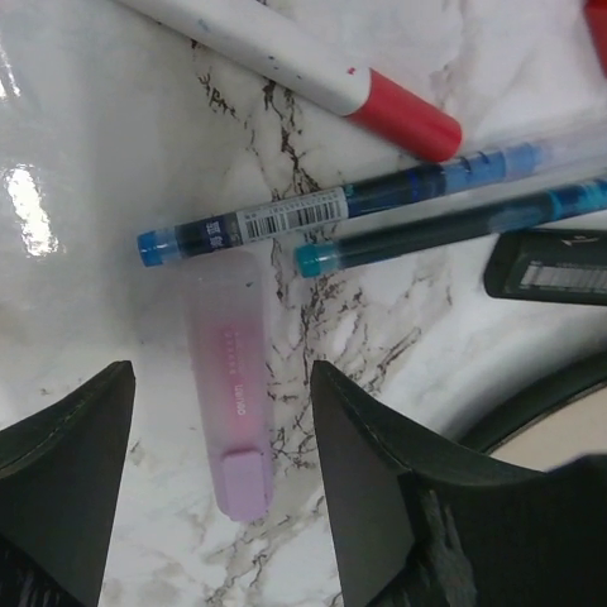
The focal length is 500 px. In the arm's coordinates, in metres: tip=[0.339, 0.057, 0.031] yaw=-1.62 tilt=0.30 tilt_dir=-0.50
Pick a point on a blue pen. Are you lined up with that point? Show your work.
Blue pen: pixel (579, 199)
Where the gripper would land: (217, 351)
Offset right in the picture ≈ 0.109 m
Offset up in the picture ≈ 0.043 m
Picture right, in the arm's axes = (cos(yaw), sin(yaw)) = (cos(-1.62), sin(-1.62)) = (-0.049, -0.999)
Picture up, in the arm's axes = (-sin(yaw), cos(yaw)) = (0.999, -0.049)
Move = offset right · picture right + offset up · picture up = 0.109 · (-0.049, -0.999) + 0.043 · (0.999, -0.049) = (0.038, -0.111) m
New position = tip + move = (0.339, 0.057) + (0.038, -0.111) = (0.377, -0.054) m
Length of the move = √(0.038² + (-0.111)²) = 0.117 m
Lined up (within 0.02 m)? 0.117 ≥ 0.02, so no
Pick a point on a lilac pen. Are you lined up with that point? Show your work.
Lilac pen: pixel (221, 283)
Where the gripper would land: (217, 351)
Offset right in the picture ≈ 0.003 m
Offset up in the picture ≈ 0.021 m
Picture right, in the arm's axes = (cos(yaw), sin(yaw)) = (cos(-1.62), sin(-1.62)) = (-0.049, -0.999)
Picture up, in the arm's axes = (-sin(yaw), cos(yaw)) = (0.999, -0.049)
Move = offset right · picture right + offset up · picture up = 0.003 · (-0.049, -0.999) + 0.021 · (0.999, -0.049) = (0.021, -0.004) m
New position = tip + move = (0.339, 0.057) + (0.021, -0.004) = (0.360, 0.053) m
Length of the move = √(0.021² + (-0.004)²) = 0.021 m
Lined up (within 0.02 m)? 0.021 ≥ 0.02, so no
